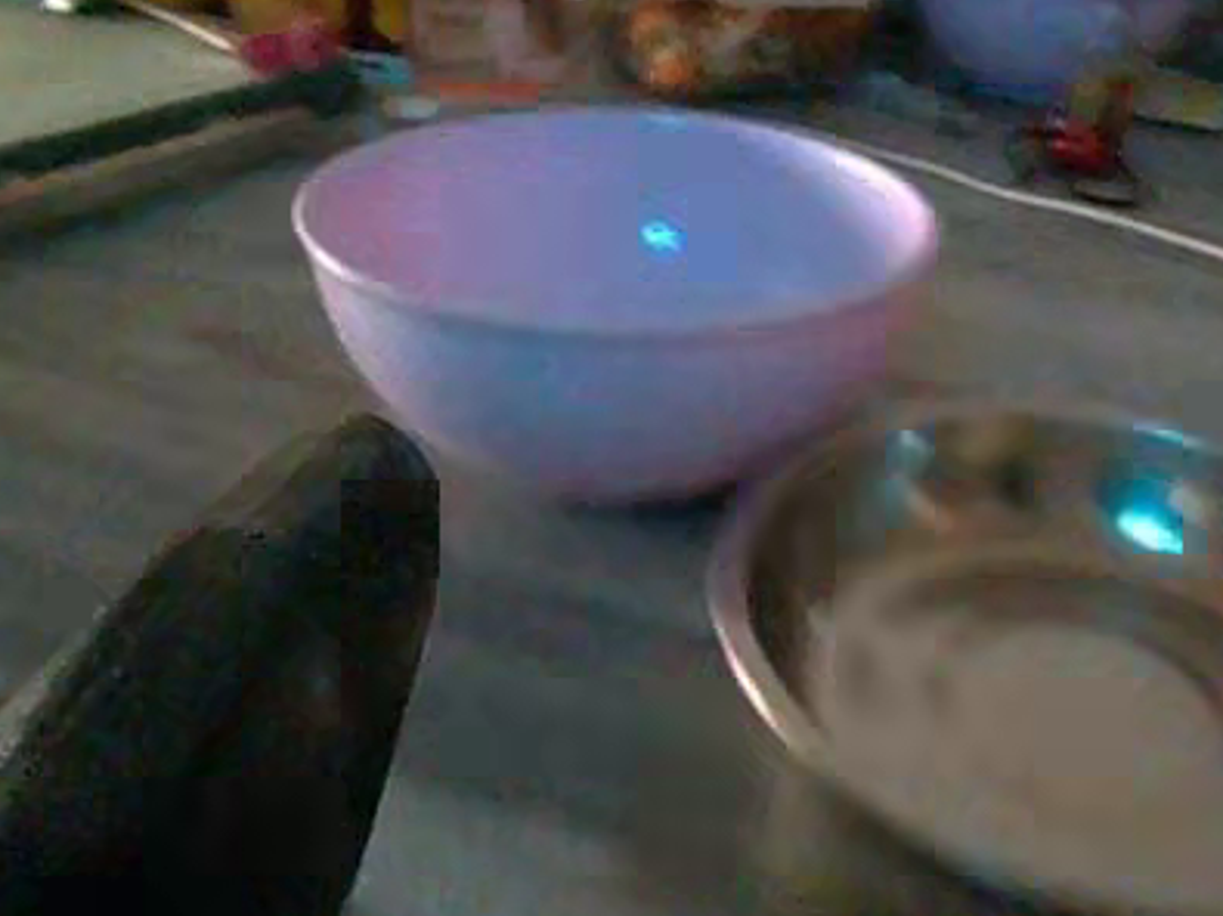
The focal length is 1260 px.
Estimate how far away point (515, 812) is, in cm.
20.7
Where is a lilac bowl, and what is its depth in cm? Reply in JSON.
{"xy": [614, 292], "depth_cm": 36.3}
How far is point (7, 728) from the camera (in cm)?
6.2
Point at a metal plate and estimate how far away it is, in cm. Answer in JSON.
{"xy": [1051, 660], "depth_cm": 23.8}
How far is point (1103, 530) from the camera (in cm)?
26.6
